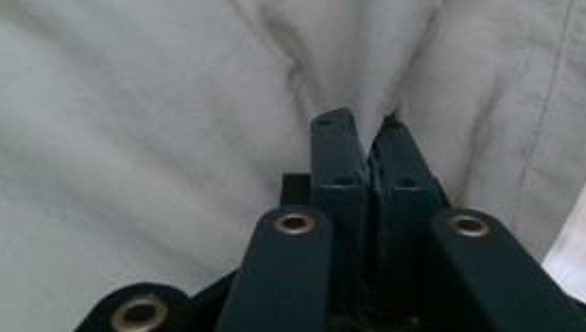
1. Are the camera and the spot at pixel (481, 78) less than 3in apart?
nope
2. Find the distance between the fabric at (356, 39) and the camera. Measure in inches. Roughly is fine. Digits only. It may not be in the frame, in which case answer "absent".
4
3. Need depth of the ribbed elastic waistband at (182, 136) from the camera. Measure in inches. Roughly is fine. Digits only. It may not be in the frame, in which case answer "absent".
absent
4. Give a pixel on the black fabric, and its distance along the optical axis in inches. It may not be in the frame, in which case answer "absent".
absent
